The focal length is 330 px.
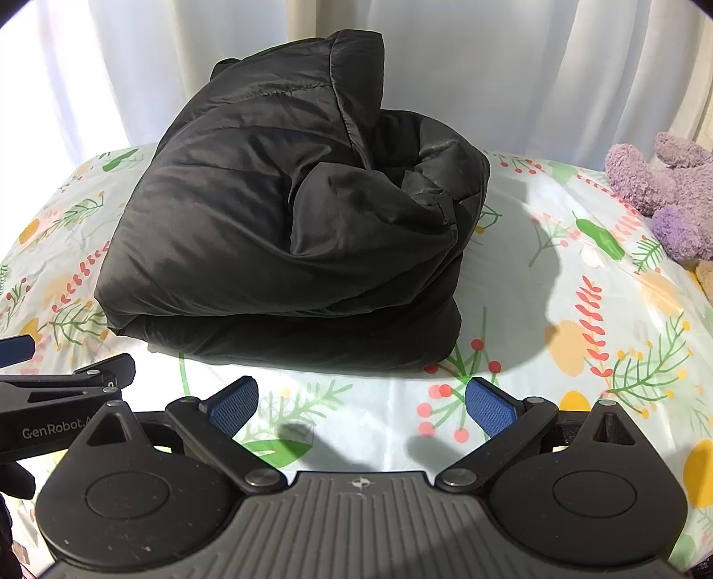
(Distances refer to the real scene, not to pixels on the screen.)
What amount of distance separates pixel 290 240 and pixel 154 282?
0.095m

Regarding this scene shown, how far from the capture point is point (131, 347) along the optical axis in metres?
0.272

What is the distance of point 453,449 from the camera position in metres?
0.216

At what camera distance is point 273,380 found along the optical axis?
0.254m

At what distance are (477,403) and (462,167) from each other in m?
0.174

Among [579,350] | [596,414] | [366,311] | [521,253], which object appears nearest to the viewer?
[596,414]

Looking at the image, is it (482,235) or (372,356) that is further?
(482,235)

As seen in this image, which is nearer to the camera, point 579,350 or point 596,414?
point 596,414

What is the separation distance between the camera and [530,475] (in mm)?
53

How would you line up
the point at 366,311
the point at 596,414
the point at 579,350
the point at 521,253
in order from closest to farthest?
the point at 596,414 → the point at 366,311 → the point at 579,350 → the point at 521,253

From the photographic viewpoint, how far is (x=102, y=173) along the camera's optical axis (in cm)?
51.0

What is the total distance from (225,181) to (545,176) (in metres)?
0.452

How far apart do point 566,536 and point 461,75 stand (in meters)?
0.632

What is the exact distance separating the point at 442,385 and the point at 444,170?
160 millimetres

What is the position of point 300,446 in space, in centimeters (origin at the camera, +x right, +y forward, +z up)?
(-3.7, 22.3, -10.1)

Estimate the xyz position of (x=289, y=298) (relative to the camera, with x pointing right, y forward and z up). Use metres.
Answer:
(-0.033, 0.177, 0.003)

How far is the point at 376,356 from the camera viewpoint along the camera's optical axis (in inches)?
9.24

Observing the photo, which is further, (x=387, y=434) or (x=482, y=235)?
(x=482, y=235)

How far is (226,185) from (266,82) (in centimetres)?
11.6

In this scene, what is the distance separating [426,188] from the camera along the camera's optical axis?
20.2cm

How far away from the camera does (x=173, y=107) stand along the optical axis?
522mm

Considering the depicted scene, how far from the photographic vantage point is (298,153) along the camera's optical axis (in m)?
0.194

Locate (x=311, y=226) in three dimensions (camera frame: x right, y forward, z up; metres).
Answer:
(-0.019, 0.161, 0.038)
